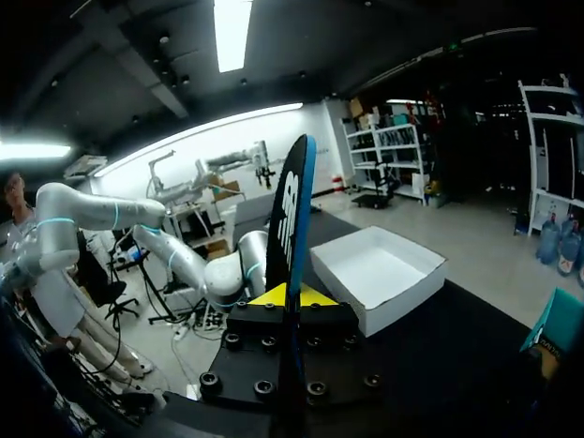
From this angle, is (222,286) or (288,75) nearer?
(222,286)

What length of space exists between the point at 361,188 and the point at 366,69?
300.3 cm

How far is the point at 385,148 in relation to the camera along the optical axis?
341.3 cm

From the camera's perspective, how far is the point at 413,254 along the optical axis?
0.558 m

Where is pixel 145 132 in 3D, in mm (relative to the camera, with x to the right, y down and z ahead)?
(-3818, -2207, 3768)

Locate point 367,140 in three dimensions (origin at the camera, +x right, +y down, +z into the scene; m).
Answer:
(1.838, -1.901, 4.301)

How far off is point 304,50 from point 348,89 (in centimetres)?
167.4

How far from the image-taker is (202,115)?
13.352 feet

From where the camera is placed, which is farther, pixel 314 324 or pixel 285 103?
pixel 285 103

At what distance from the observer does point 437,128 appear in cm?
242.8

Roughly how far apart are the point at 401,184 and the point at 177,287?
4.466 meters

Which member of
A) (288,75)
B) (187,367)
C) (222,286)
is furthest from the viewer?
(288,75)

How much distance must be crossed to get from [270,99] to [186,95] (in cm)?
210.7

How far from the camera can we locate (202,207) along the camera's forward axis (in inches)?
172.59

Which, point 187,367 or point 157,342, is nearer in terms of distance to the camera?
point 187,367

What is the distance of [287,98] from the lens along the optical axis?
441.9 cm

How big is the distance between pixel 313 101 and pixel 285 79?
0.970m

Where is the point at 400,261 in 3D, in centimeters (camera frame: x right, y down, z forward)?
(39.4, 15.6, 63.4)

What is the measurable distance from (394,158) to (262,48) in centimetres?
354.0

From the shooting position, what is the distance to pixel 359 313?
0.406m

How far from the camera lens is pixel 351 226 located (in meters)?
1.059

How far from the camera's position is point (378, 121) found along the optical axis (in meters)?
3.551

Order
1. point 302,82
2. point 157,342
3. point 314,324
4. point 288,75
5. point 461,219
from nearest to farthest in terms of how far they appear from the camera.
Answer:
point 314,324, point 157,342, point 461,219, point 288,75, point 302,82
